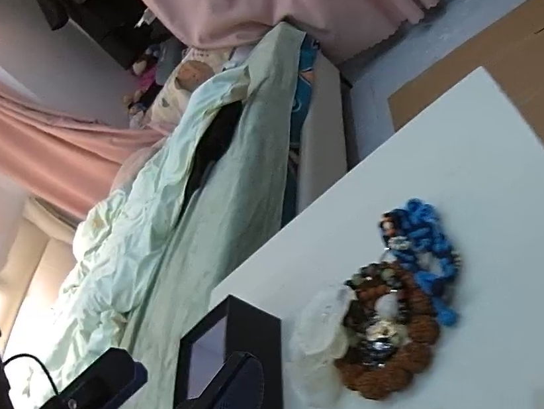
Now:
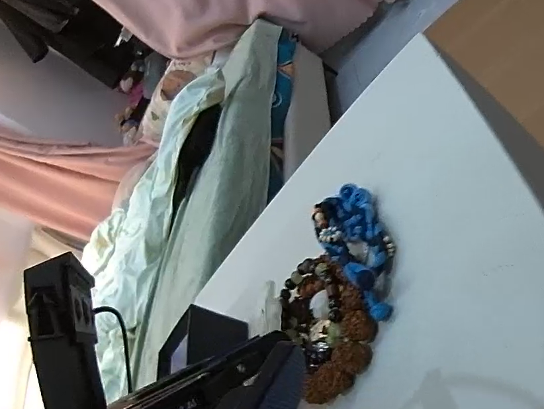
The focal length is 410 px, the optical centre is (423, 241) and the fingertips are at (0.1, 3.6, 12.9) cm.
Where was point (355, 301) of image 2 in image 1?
[423, 306]
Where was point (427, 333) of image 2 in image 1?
[494, 339]
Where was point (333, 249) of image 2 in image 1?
[403, 257]
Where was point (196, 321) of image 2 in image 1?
[235, 310]
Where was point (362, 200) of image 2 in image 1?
[429, 215]
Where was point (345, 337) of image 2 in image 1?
[410, 338]
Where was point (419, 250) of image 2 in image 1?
[485, 267]
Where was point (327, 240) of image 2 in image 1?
[396, 248]
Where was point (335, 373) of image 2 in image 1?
[399, 371]
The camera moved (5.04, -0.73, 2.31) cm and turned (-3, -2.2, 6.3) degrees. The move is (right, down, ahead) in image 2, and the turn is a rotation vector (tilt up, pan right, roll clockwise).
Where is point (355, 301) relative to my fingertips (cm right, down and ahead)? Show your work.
Match in image 1: (423, 306)
Lens distortion: small
With the camera's turn undone = (423, 306) rotated by (3, 2.2, -6.3) degrees = (445, 283)
Shift in x = 445 - 355 = 90 px
Pixels from centre = 445 - 423 = 22 px
Depth = (focal length * move right - pixels from centre * move ahead) / shift = (410 * 5.04 - 22 * 2.31) / 90 = (2066.4 - 50.82) / 90 = 2015.58 / 90 = 22.4 cm
Right of the camera = (x - centre x) * depth / focal length = (355 - 423) * 22.4 / 410 = -3.7 cm
Down from the camera = (y - centre y) * depth / focal length = (301 - 241) * 22.4 / 410 = 3.3 cm
From the fingertips = (right, down, depth) - fingertips = (-3.7, 3.3, 22.4) - (0.1, 3.6, 12.9) = (-3.8, -0.3, 9.5) cm
Between the fingers? no
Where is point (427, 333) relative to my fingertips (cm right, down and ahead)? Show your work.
Match in image 1: (494, 339)
Lens distortion: small
With the camera's turn undone = (494, 339) rotated by (3, 2.2, -6.3) degrees = (519, 308)
Shift in x = 519 - 427 = 92 px
Pixels from centre = 519 - 423 = 96 px
Depth = (focal length * move right - pixels from centre * move ahead) / shift = (410 * 5.04 - 96 * 2.31) / 92 = (2066.4 - 221.76) / 92 = 1844.64 / 92 = 20.1 cm
Right of the camera = (x - centre x) * depth / focal length = (427 - 423) * 20.1 / 410 = 0.2 cm
Down from the camera = (y - centre y) * depth / focal length = (333 - 241) * 20.1 / 410 = 4.5 cm
From the fingertips = (right, down, depth) - fingertips = (0.2, 4.5, 20.1) - (0.1, 3.6, 12.9) = (0.1, 0.9, 7.2) cm
Between the fingers? no
